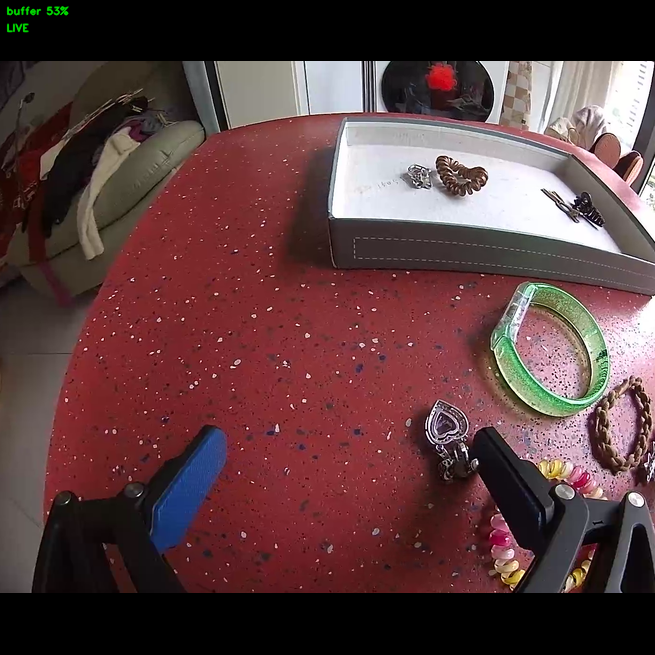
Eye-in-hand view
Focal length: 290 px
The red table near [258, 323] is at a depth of 6.0 in.
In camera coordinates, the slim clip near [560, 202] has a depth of 7.8 in.
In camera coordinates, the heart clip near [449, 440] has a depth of 4.1 in.
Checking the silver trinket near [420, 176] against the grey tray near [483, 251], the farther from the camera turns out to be the silver trinket.
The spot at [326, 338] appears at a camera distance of 5.6 in.
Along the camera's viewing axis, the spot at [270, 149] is 11.8 in out.
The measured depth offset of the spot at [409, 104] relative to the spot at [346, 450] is 32.7 in.
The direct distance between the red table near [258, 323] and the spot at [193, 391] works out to 1.9 in.
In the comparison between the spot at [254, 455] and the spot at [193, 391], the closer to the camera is the spot at [254, 455].
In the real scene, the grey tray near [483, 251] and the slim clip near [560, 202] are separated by 6.7 in, point to point.
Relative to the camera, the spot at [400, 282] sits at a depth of 6.2 in.
